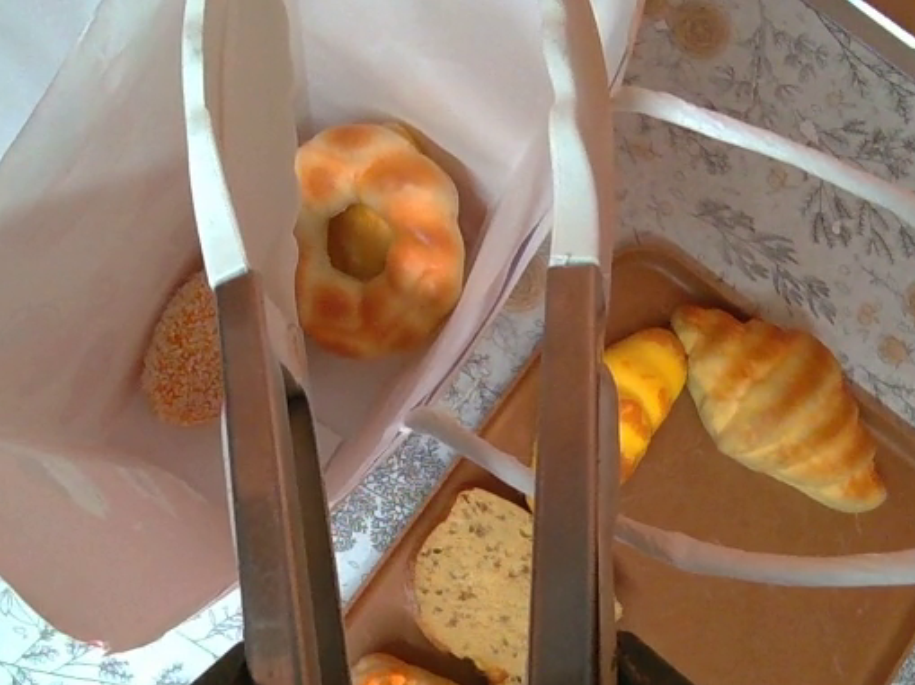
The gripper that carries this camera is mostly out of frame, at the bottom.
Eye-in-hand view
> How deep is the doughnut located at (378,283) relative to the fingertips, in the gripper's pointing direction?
0.241 metres
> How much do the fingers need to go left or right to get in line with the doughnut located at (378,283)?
left: 0.022 metres
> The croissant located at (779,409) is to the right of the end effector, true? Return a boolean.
true
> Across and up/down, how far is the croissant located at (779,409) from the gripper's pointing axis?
right: 0.181 metres / down: 0.077 metres
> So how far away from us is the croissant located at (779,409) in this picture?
0.356 metres
